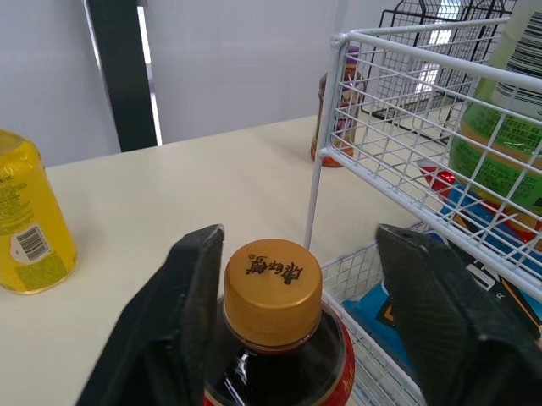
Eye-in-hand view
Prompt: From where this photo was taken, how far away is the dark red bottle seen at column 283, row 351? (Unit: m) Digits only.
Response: 0.10

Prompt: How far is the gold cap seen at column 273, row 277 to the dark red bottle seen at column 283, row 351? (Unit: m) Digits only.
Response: 0.02

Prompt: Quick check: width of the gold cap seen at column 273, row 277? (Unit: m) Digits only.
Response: 0.03

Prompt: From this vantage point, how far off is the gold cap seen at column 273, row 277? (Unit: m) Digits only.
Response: 0.09

